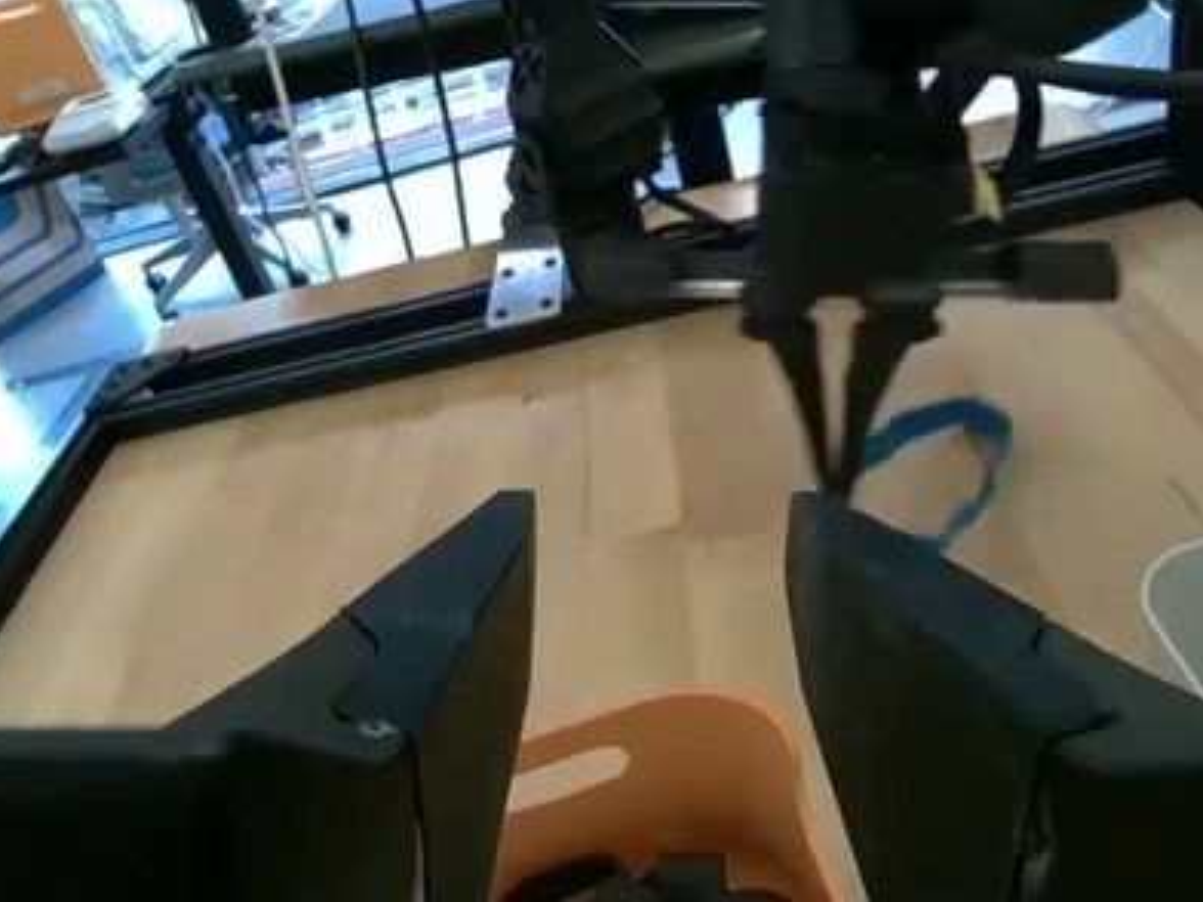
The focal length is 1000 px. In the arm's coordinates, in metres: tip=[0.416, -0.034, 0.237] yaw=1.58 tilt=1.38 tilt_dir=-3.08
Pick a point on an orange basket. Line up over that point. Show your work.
Orange basket: pixel (698, 793)
Going straight down, the gripper lands: below the picture
Gap right in the picture ≈ -0.027 m
Gap up in the picture ≈ 0.106 m
Picture right, in the arm's axes = (cos(yaw), sin(yaw)) = (cos(1.58), sin(1.58)) = (-0.009, 1.000)
Picture up, in the arm's axes = (-sin(yaw), cos(yaw)) = (-1.000, -0.009)
Move = gap right × picture right + gap up × picture up = -0.027 × (-0.009, 1.000) + 0.106 × (-1.000, -0.009) = (-0.106, -0.028) m
New position = tip + move = (0.416, -0.034) + (-0.106, -0.028) = (0.310, -0.062) m
Distance to move = √((-0.106)² + (-0.028)²) = 0.110 m
Already lined up (within 0.02 m)? 0.110 ≥ 0.02, so no
